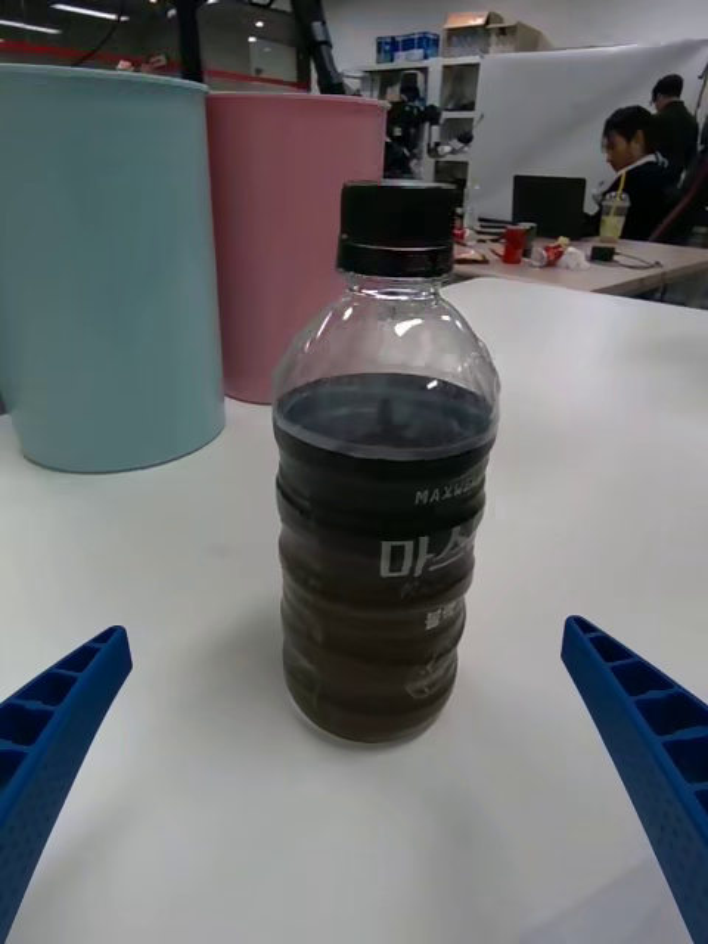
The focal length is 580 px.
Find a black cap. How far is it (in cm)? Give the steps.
Pixel: (387, 227)
Endpoints: (341, 225), (452, 231)
Size in the image = sqrt((452 - 341)^2 + (231 - 225)^2) = 111 px
Real size: about 2.8 cm
Depth = focal length * real size / size in the image = 580 * 2.8 / 111 = 14.6 cm
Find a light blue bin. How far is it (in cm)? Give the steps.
Pixel: (109, 319)
Endpoints: (112, 73), (112, 469)
Size in the image = 469 - 73 = 396 px
Real size: about 22.0 cm
Depth = focal length * real size / size in the image = 580 * 22.0 / 396 = 32.2 cm
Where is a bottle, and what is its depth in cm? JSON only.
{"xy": [387, 428], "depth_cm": 14.9}
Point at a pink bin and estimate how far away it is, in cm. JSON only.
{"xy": [276, 182], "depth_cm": 39.5}
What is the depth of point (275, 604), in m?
0.271
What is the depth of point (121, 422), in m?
0.367
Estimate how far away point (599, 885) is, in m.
0.167
